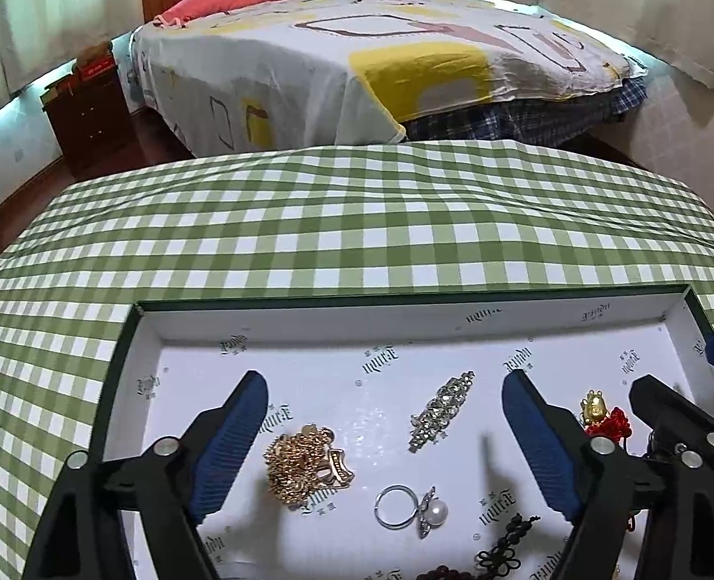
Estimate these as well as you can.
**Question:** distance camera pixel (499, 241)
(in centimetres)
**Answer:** 20.4 cm

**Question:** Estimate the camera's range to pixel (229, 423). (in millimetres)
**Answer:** 86 mm

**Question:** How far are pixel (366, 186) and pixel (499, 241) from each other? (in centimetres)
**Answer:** 12.2 cm

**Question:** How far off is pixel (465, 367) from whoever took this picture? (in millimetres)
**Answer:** 163 mm

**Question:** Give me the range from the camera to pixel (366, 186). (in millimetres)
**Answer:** 276 mm

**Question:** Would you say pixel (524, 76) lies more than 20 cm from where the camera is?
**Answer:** yes

